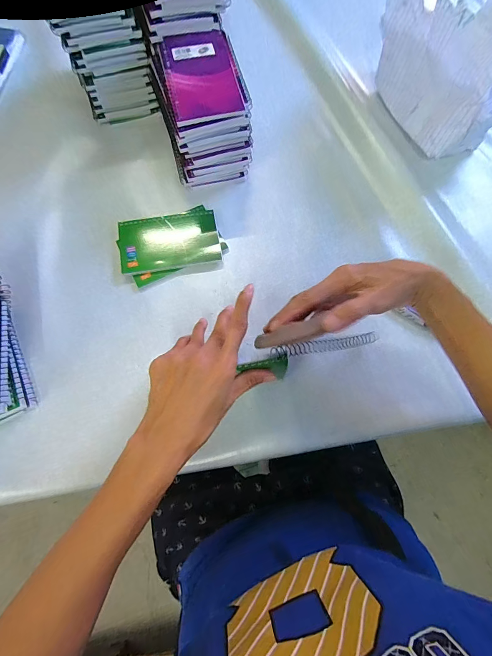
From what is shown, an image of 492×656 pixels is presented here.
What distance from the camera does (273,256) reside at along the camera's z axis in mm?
441

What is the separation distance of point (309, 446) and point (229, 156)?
395 mm

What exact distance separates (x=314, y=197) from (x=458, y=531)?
132.7cm

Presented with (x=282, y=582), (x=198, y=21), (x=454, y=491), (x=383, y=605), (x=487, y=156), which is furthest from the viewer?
(x=454, y=491)

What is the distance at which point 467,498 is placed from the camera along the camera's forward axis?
1145 mm

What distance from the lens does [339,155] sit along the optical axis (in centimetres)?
48.8

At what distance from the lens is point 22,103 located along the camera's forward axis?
52.9 cm

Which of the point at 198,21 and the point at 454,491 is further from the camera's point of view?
the point at 454,491

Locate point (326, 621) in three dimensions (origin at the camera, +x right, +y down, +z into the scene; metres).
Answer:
(0.061, 0.222, 0.234)

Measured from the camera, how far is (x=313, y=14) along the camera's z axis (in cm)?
62.5

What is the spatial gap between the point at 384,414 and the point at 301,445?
10.6 cm

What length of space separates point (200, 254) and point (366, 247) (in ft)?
0.75

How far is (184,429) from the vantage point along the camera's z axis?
263 mm

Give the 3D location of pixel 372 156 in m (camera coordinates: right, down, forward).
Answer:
(0.191, -0.259, 0.484)

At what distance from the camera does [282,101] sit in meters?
0.53

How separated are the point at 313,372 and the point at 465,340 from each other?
0.16 metres

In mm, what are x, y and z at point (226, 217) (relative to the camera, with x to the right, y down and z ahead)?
(-27, -157, 461)

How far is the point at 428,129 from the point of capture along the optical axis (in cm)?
46.0

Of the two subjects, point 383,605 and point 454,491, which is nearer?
point 383,605

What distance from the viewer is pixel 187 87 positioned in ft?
1.25

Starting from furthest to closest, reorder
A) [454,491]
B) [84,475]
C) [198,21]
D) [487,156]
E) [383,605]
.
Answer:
[454,491]
[487,156]
[198,21]
[84,475]
[383,605]

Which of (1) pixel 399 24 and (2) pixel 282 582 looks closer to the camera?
(2) pixel 282 582

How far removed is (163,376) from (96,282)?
214 millimetres
